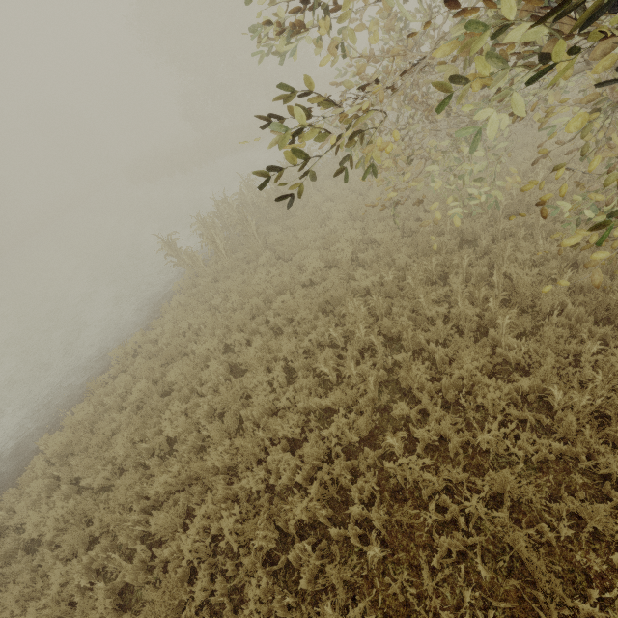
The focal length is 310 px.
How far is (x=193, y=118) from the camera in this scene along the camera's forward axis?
31.0 metres

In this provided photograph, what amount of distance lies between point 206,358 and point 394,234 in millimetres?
6145

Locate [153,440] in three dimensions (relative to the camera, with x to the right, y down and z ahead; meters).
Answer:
(-3.61, 3.05, 7.15)

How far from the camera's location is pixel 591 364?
4.60 metres

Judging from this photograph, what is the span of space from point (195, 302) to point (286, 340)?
15.8 ft

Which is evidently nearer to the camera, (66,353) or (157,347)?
(157,347)

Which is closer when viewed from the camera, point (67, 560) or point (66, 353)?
point (67, 560)

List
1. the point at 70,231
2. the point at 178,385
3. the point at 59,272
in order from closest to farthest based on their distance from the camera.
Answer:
the point at 178,385 < the point at 59,272 < the point at 70,231

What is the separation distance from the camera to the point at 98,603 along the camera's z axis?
4754 millimetres

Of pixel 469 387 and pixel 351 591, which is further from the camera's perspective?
pixel 469 387

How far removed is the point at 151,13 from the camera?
28750mm

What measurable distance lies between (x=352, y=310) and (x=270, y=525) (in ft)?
13.9

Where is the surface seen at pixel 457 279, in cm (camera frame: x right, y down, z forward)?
(305, -61, 635)

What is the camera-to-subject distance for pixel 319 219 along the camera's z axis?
11.7m

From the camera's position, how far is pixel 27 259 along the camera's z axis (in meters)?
31.0

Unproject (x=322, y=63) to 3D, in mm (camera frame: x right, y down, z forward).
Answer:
(122, -2293, 2883)

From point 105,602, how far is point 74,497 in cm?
264

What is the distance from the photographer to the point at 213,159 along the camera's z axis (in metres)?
27.9

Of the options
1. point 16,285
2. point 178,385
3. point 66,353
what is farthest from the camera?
point 16,285

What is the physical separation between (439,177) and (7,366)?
1998 centimetres

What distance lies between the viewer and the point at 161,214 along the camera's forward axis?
2266cm

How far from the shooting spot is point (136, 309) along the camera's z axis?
12898 millimetres
